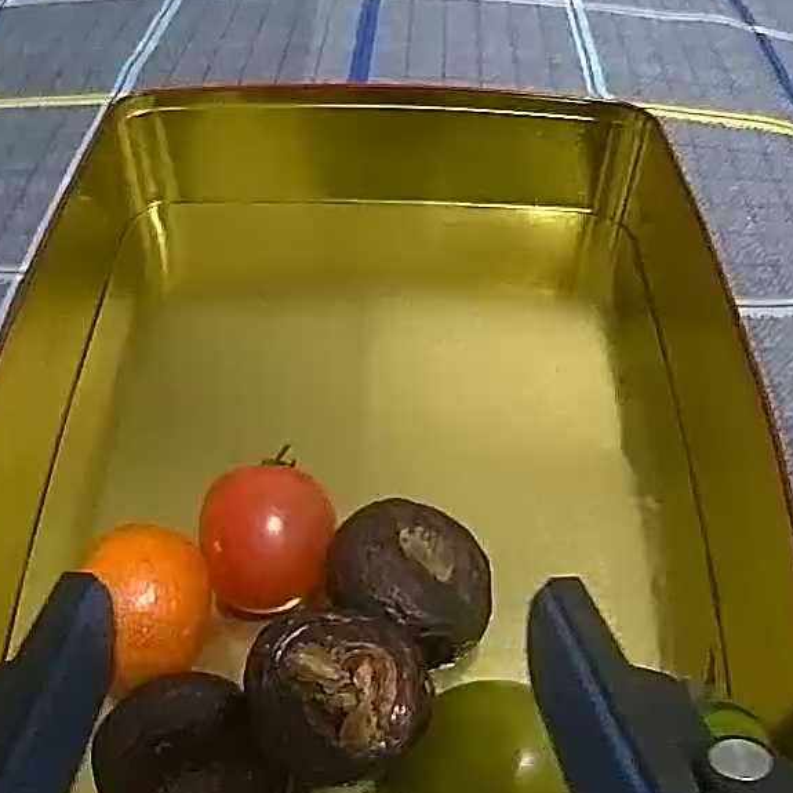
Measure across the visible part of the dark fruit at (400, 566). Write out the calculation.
Physical size ~ 3.8 cm
Edges: (338, 528), (488, 620)
Size in the image = sqrt((488 - 338)**2 + (620 - 528)**2) = 176 px
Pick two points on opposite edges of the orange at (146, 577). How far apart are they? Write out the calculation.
Physical size ~ 3.2 cm
Edges: (132, 524), (171, 672)
Size in the image = sqrt((171 - 132)**2 + (672 - 524)**2) = 153 px
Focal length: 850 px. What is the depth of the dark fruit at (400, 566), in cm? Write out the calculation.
Distance = focal length * physical size / size in the image = 850 * 3.8 / 176 = 18.4 cm
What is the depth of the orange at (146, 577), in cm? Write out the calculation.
Distance = focal length * physical size / size in the image = 850 * 3.2 / 153 = 17.8 cm
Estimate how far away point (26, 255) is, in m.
0.282
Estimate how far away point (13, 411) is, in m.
0.196
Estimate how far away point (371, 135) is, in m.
0.266
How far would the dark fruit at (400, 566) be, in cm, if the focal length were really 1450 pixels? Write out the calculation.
Distance = focal length * physical size / size in the image = 1450 * 3.8 / 176 = 31.3 cm
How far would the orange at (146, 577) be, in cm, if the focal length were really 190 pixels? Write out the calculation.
Distance = focal length * physical size / size in the image = 190 * 3.2 / 153 = 4.0 cm
